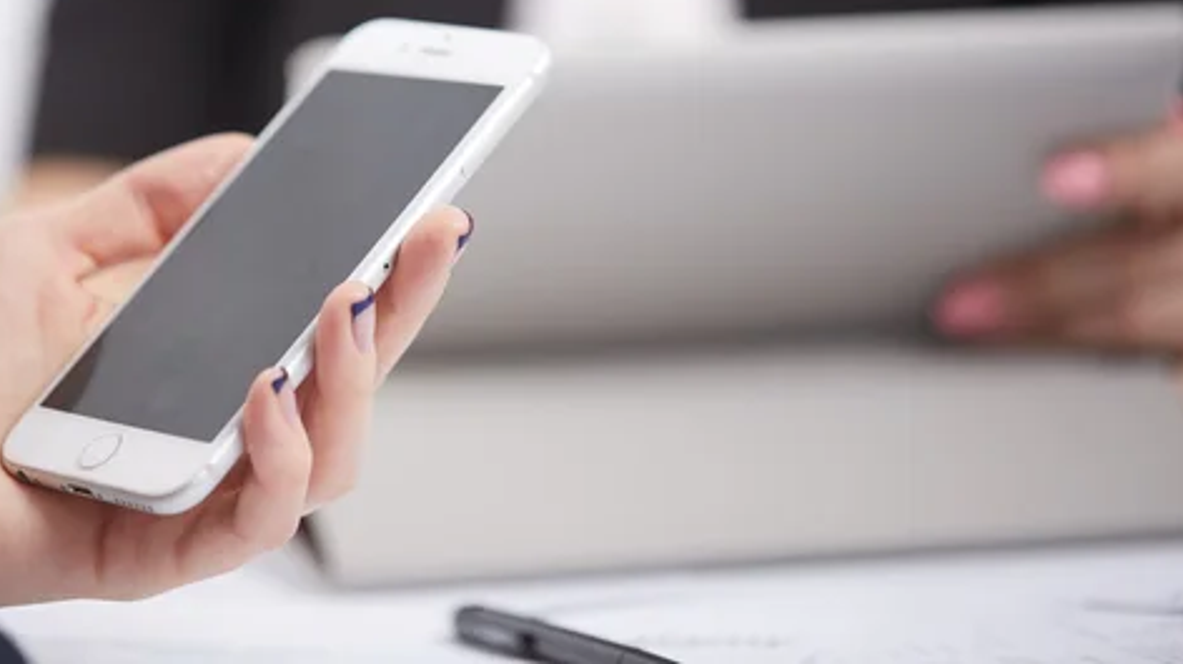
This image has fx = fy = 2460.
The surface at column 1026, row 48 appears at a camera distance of 664 millimetres.
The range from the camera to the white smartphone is 547 millimetres.
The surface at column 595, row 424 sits 665 millimetres from the camera.
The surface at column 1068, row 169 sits 687 millimetres from the camera.
